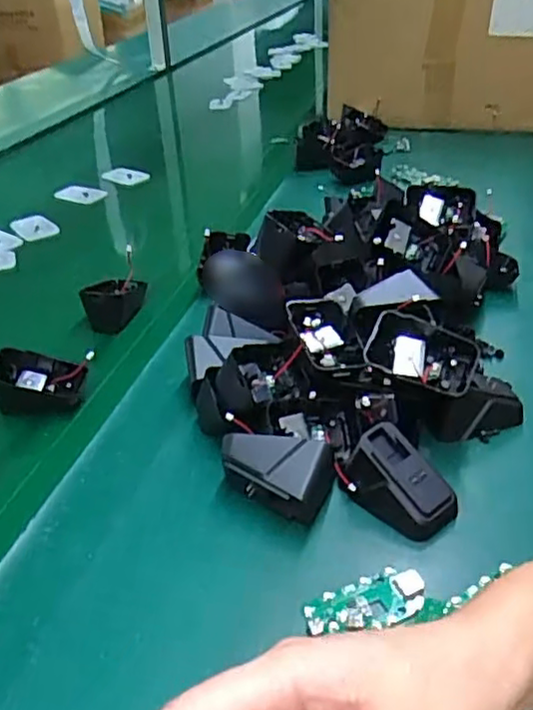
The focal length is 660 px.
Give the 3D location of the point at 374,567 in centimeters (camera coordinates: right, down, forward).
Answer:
(6.0, 11.8, 36.7)

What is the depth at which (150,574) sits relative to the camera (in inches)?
14.60

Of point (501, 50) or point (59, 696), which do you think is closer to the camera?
point (59, 696)

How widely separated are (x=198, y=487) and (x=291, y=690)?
22.7cm

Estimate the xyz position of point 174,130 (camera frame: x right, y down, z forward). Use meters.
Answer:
(-0.263, -0.639, 1.856)

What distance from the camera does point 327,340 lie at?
48.2 centimetres

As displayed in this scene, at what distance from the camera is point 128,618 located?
13.63 inches

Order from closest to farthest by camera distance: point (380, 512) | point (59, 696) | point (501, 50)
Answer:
point (59, 696) → point (380, 512) → point (501, 50)

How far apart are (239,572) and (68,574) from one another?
95 millimetres

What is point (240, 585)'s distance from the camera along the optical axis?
1.183 ft

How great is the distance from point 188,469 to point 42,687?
15.9cm

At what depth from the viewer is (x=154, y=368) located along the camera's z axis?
21.26 inches

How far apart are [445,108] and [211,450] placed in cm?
98.7

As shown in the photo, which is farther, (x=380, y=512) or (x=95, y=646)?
(x=380, y=512)

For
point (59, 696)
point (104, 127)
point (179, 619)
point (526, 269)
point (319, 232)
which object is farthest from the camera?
point (104, 127)

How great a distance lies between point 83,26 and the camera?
1551mm

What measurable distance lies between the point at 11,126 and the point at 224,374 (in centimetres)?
142.6

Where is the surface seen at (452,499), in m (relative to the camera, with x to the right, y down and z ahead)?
(0.110, 0.085, 0.387)

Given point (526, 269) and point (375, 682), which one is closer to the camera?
point (375, 682)

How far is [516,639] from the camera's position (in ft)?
0.743

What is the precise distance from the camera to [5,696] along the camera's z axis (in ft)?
1.017

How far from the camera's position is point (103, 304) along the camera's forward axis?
0.590 meters

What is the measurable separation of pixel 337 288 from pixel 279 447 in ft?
0.584
